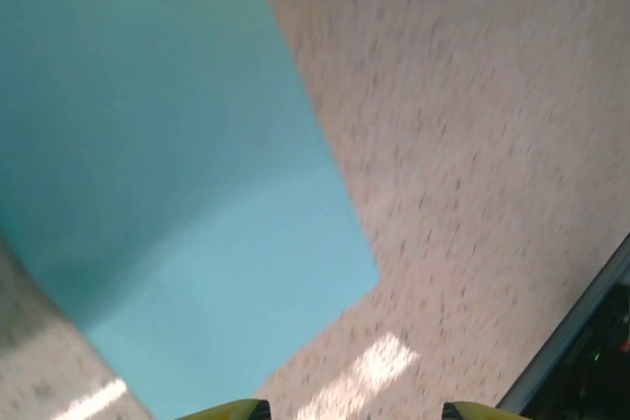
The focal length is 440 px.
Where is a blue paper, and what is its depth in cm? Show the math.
Pixel: (166, 192)
Opposite edges: (7, 237), (312, 111)
Apparent span = sqrt((312 - 7)^2 + (237 - 111)^2) = 330 px
Real span ≈ 9.5 cm
Distance = focal length * real span / apparent span = 440 * 9.5 / 330 = 12.7 cm
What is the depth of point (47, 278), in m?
0.109
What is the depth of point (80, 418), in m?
0.119
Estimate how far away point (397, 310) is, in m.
0.202
